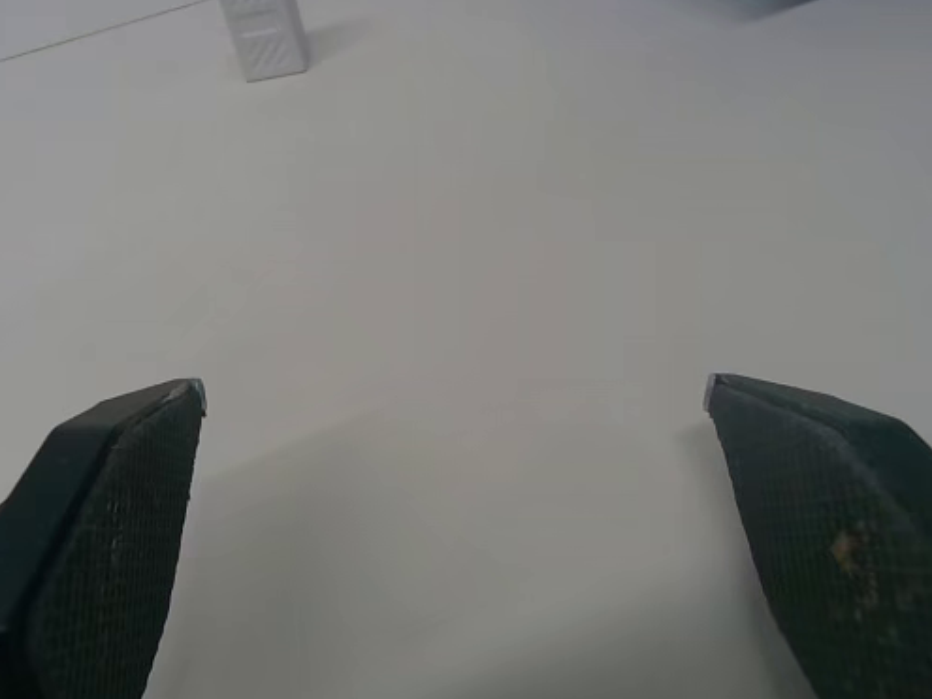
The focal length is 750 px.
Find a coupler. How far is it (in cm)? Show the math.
Location: (260, 10)
Opposite edges: (225, 20), (296, 1)
Size in pixels = √((296 - 225)² + (20 - 1)²) = 73 px
Real size ≈ 2.2 cm
Distance from the camera = focal length · real size / size in pixels = 750 · 2.2 / 73 = 22.6 cm
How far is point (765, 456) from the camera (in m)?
0.085
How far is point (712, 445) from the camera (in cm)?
11.0
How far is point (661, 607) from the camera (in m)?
0.095
